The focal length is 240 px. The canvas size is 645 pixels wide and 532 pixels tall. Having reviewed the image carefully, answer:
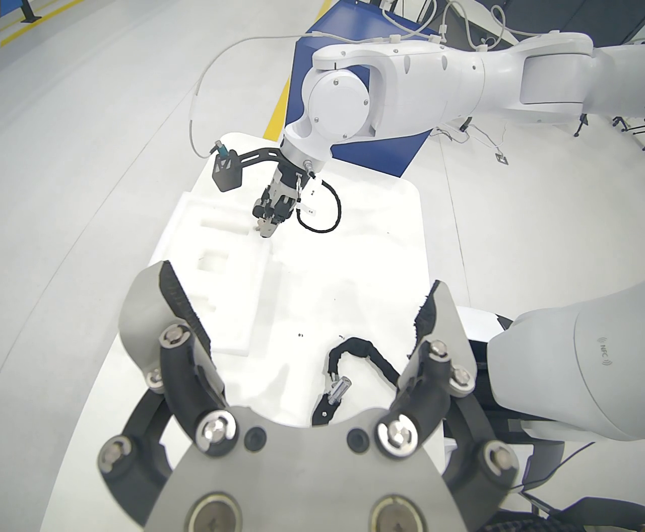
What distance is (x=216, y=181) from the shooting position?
1.143ft

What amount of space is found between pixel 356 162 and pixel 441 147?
5.882ft

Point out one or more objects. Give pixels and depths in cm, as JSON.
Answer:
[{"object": "short shiny lock cylinder", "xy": [339, 389], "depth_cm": 37.6}]

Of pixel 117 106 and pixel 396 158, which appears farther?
pixel 117 106

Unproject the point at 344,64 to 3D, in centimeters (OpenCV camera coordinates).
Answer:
(4.2, -24.0, 27.0)

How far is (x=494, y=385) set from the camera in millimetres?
463

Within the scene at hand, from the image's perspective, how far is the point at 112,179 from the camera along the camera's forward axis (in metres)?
1.238

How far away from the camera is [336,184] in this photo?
0.669m

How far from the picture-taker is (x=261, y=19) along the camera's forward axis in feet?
7.993

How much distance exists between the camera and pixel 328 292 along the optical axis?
20.07 inches

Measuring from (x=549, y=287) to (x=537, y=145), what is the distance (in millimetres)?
2029

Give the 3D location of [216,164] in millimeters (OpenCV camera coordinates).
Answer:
(-135, -156, 349)

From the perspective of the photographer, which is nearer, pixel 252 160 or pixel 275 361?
pixel 252 160

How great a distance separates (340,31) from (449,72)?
2.117 ft

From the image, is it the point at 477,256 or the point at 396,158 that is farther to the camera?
the point at 477,256

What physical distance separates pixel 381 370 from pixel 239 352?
264mm

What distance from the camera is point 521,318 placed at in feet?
1.560

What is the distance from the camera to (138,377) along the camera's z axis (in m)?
0.369
